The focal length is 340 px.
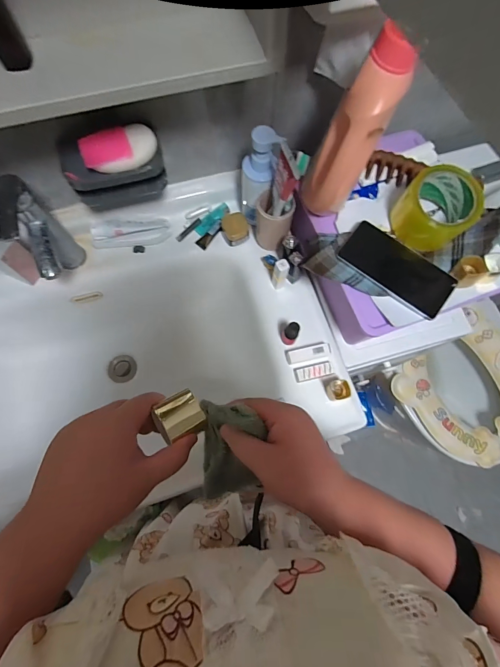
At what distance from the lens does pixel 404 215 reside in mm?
482

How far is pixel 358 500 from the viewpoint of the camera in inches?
10.09

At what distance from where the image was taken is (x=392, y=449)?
133.2 cm

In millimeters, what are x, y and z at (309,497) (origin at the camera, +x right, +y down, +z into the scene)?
(44, 121, 249)

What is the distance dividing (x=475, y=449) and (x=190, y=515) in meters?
0.818

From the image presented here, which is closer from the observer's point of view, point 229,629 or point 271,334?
point 229,629

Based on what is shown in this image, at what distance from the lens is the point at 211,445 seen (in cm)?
30.5

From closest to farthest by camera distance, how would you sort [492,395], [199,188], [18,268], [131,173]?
[131,173] < [18,268] < [199,188] < [492,395]

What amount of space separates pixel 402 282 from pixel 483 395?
443 mm

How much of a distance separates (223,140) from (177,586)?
0.606 metres

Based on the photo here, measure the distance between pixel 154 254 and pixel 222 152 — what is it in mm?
215

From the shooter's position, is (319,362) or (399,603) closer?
(399,603)

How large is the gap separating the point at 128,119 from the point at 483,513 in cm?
162.9

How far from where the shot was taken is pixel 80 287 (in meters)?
0.615

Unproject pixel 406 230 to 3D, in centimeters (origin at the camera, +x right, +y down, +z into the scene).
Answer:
(23.1, -15.2, 49.7)

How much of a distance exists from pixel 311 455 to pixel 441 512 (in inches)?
53.48

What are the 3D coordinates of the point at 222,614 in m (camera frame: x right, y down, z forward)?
(-0.014, 0.143, 0.171)

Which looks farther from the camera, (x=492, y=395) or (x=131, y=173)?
(x=492, y=395)

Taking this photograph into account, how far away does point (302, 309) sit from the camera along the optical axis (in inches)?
23.29

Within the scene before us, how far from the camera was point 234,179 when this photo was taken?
616mm

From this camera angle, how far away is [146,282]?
63.8 cm

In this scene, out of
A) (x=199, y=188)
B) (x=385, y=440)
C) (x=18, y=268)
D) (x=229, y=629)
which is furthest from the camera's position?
(x=385, y=440)

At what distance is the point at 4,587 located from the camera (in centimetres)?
20.8
